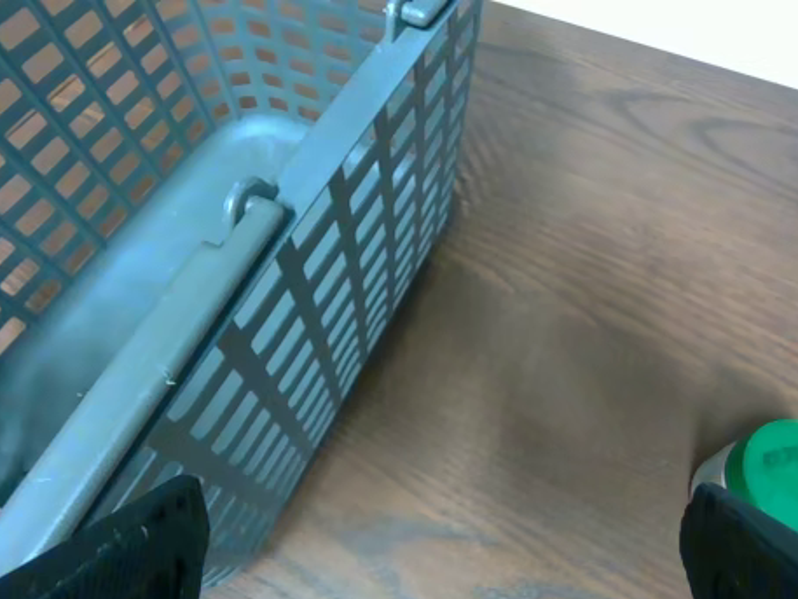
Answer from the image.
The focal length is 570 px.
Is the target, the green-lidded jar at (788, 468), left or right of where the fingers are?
right
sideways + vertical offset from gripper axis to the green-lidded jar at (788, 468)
189 mm to the right; 140 mm down
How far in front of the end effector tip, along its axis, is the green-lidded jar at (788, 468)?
171 mm
